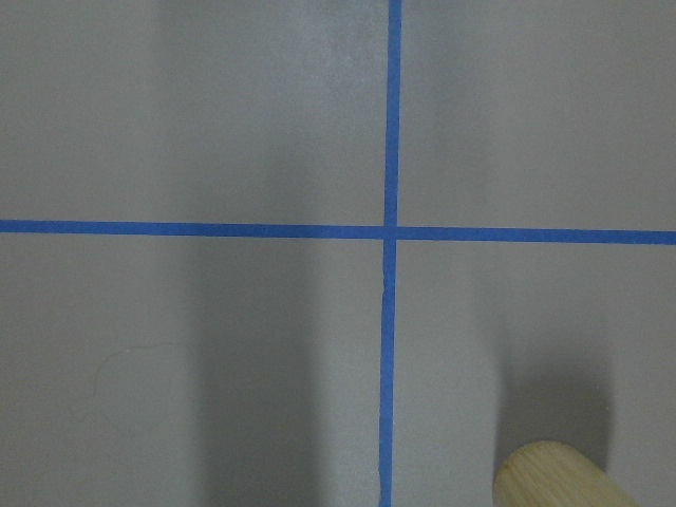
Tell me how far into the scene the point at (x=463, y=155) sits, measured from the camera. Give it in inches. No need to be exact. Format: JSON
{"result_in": 15}
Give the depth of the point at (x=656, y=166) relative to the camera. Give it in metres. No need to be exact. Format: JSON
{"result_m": 0.36}
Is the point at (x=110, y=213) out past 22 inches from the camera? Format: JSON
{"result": false}
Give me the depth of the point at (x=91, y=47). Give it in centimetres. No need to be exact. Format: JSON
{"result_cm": 39}
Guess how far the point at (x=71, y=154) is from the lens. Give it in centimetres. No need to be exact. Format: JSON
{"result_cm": 39}
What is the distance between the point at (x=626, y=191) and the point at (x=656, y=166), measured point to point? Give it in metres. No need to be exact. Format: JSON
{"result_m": 0.03}
